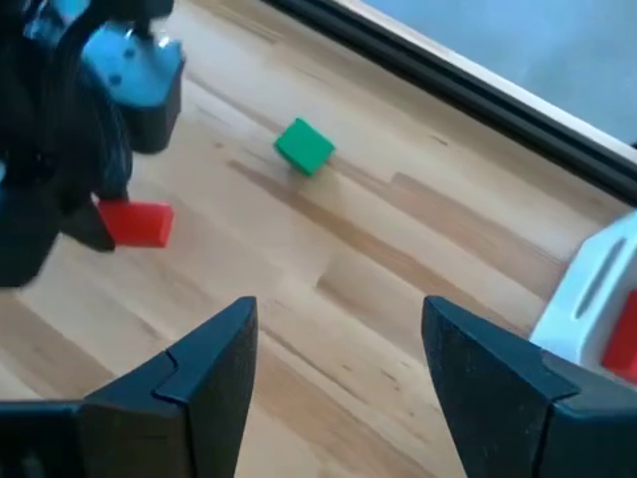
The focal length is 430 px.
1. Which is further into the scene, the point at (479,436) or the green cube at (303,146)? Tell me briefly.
My answer is the green cube at (303,146).
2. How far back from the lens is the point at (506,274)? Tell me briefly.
That's 0.327 m.
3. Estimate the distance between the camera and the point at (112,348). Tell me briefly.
About 0.317 m.
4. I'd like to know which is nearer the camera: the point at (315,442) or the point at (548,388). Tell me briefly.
It's the point at (548,388).
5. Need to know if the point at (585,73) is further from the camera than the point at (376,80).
Yes.
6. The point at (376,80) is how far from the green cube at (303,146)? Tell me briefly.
Best guess: 0.094 m.
